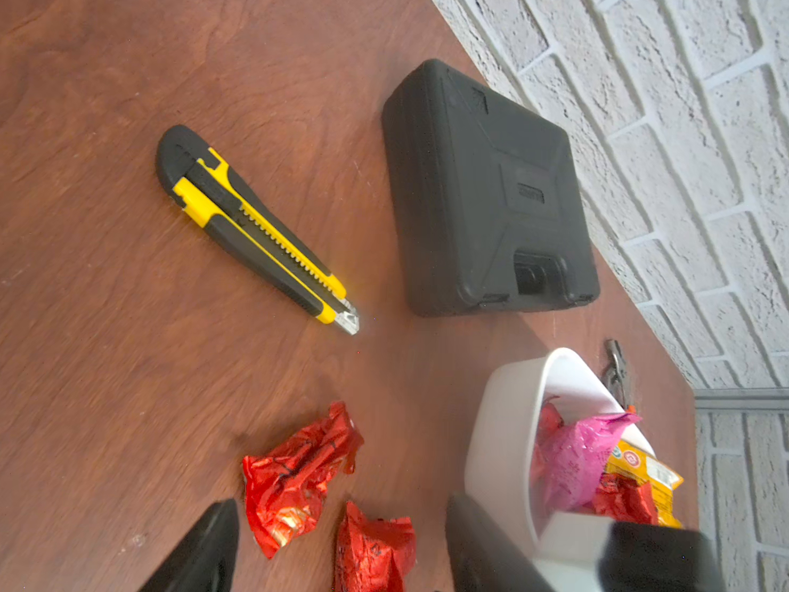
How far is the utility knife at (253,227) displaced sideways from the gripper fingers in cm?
Left 5.8 cm

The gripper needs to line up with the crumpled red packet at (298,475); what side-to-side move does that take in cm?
Left 2.8 cm

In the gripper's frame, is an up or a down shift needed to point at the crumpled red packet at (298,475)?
Down

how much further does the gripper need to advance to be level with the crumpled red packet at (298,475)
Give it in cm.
About 7.9 cm

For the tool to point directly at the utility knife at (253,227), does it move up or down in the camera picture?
Up

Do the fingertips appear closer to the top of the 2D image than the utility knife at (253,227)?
No

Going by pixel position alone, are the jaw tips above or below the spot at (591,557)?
Above

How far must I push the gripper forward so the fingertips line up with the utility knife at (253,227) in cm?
About 16.0 cm

